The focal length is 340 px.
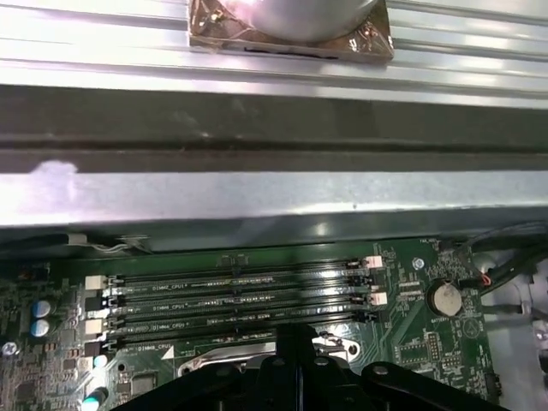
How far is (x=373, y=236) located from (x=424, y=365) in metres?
0.085

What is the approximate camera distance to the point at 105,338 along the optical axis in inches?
6.31

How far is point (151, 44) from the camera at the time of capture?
0.772 ft

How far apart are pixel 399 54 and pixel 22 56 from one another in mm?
272

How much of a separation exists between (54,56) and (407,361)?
292 mm

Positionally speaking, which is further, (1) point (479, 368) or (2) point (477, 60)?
(2) point (477, 60)

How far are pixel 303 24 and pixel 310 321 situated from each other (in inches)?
7.78

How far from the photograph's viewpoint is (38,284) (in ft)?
0.561

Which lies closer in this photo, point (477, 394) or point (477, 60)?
point (477, 394)

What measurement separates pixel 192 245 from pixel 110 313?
0.169ft

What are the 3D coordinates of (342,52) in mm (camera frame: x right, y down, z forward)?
(53, -119, 256)

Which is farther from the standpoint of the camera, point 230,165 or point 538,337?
point 538,337

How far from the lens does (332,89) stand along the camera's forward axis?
25.9 cm

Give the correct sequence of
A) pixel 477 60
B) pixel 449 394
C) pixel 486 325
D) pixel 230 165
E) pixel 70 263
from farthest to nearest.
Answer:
pixel 477 60, pixel 486 325, pixel 70 263, pixel 449 394, pixel 230 165

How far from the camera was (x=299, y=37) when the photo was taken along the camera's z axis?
246 mm

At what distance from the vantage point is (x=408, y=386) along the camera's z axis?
0.326 feet

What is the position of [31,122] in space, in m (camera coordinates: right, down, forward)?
(-0.031, -0.011, 0.044)

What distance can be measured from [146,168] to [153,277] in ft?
0.487

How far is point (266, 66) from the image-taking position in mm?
251

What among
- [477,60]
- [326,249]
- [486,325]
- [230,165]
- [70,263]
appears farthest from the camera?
[477,60]

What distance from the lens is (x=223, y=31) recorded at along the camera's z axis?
240 millimetres

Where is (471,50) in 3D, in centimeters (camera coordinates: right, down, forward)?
(17.5, -14.0, 29.5)

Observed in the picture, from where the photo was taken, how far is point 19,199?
0.140 feet
